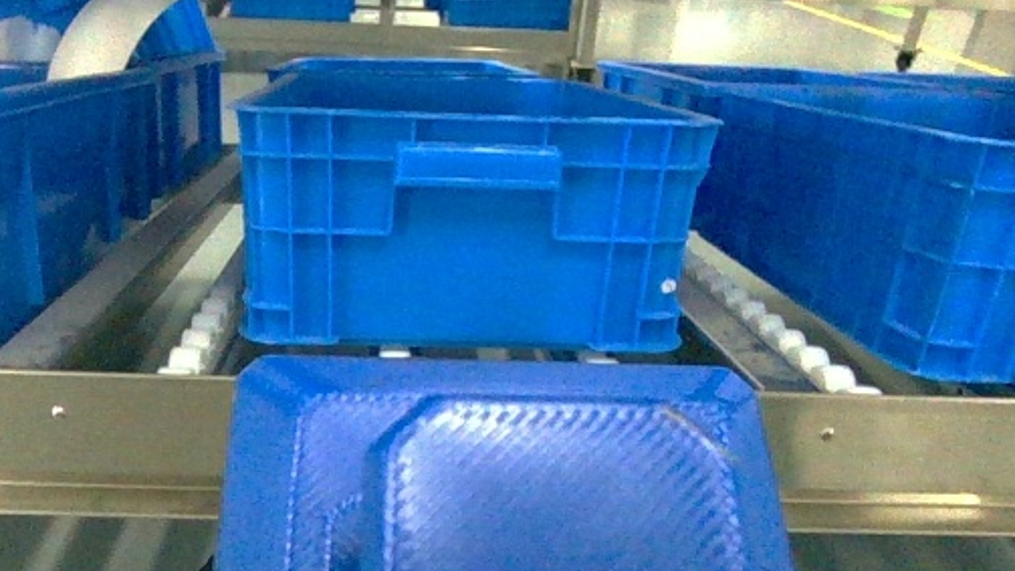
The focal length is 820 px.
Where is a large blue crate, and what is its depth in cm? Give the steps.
Pixel: (501, 210)
Endpoints: (245, 205), (689, 214)
Apparent size = sqrt((689 - 245)^2 + (214 - 205)^2) = 444 px
True size: about 29.2 cm
Depth = focal length * true size / apparent size = 820 * 29.2 / 444 = 53.9 cm
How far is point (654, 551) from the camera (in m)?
0.06
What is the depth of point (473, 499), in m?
0.07
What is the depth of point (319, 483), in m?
0.07
